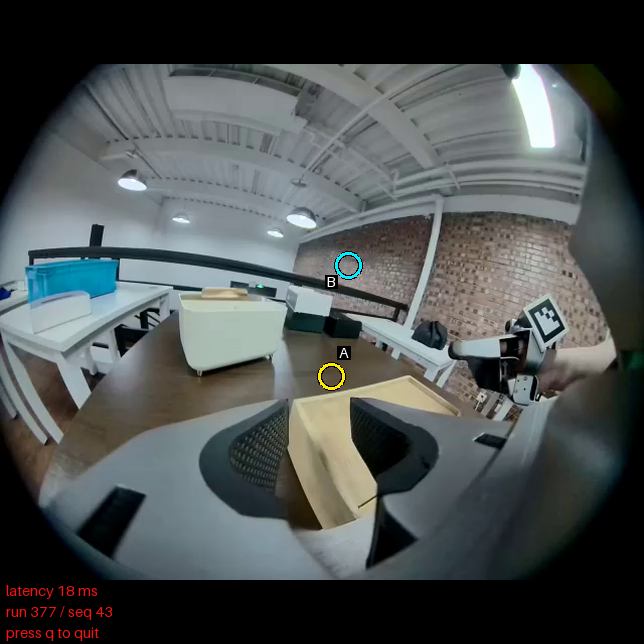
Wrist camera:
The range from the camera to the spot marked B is 3.2 m.
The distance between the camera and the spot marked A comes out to 0.4 m.
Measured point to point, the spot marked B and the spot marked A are 3.2 m apart.
